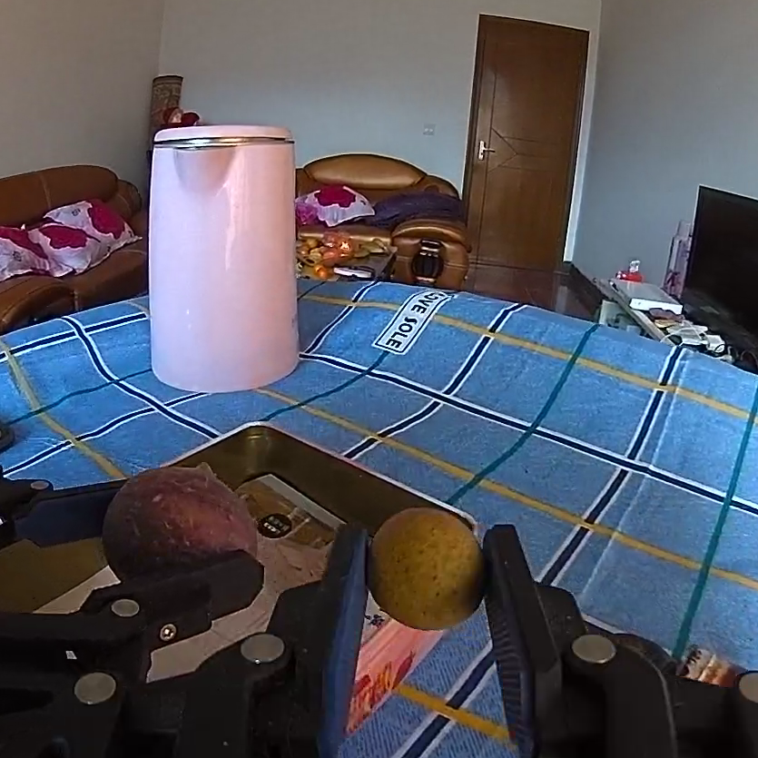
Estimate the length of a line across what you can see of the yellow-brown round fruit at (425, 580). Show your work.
Real size ≈ 2.6 cm
Endpoints: (425, 507), (425, 629)
Size in the image = 629 - 507 = 122 px
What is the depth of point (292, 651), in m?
0.076
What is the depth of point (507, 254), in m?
4.397
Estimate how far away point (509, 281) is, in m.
4.070
